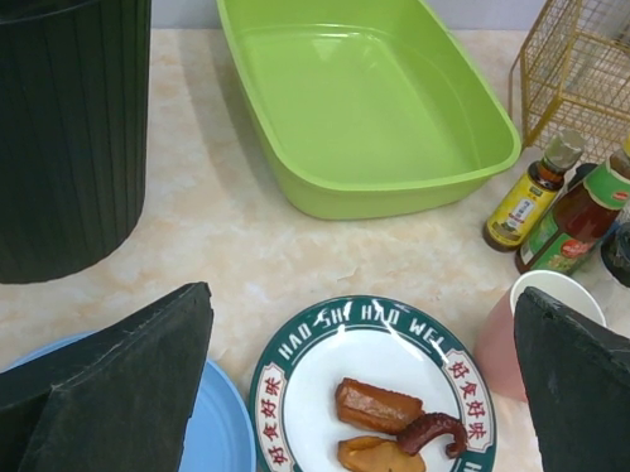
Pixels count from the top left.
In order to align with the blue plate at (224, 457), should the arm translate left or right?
Relative to the end effector, the blue plate at (224, 457) falls on the left.
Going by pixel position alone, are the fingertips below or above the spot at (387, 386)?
In the picture, the fingertips are above the spot at (387, 386).
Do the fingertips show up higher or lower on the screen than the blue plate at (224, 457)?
The fingertips are higher in the photo.
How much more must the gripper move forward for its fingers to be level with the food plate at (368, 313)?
Counting only the direction the gripper points, the food plate at (368, 313) is ahead of the jaw tips by 17.5 centimetres.
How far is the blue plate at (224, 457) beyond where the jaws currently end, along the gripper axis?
Along where the gripper points, the separation between its tips and the blue plate at (224, 457) is 4.4 centimetres.
